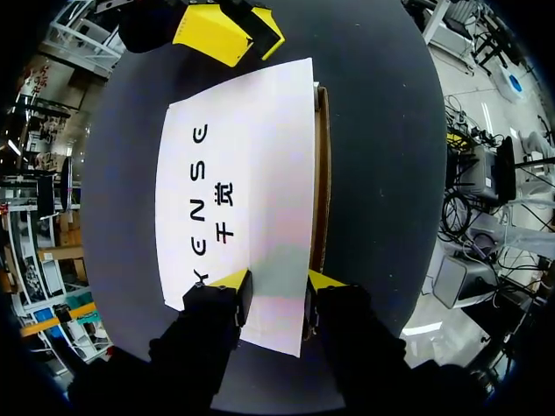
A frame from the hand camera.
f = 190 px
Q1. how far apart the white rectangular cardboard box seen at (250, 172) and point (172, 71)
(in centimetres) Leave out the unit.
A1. 23.6

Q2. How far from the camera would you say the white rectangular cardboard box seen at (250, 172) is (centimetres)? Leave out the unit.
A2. 9.8

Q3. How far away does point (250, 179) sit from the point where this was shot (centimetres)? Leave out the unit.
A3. 9.8

